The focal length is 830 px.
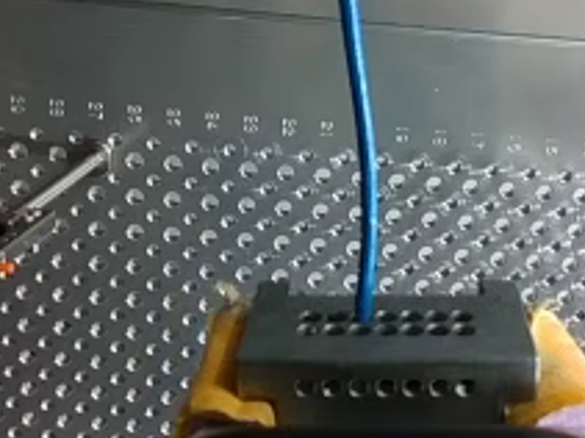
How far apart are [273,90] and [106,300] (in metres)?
0.152

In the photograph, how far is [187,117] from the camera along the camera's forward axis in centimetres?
44.3

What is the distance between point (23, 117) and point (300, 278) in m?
0.168

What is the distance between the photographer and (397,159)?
440mm

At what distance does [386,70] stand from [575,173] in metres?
0.115

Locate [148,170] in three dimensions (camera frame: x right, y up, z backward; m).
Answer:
(-0.076, 0.026, -0.453)

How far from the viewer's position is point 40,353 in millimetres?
491

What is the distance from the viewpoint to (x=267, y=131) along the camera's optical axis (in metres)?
0.442

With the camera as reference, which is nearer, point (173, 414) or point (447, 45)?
point (447, 45)

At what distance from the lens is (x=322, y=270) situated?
1.520 feet

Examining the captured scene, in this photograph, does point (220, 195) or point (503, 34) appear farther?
point (220, 195)

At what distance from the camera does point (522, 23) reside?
0.413 meters

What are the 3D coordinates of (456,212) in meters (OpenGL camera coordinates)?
(0.089, 0.004, -0.446)

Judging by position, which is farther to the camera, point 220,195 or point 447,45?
point 220,195

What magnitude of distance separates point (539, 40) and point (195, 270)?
0.221m

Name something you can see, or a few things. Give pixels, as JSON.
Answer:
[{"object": "grey connector", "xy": [386, 356]}, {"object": "blue cable", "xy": [361, 103]}]

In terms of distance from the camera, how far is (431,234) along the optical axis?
452mm

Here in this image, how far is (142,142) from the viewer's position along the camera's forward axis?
0.449 m
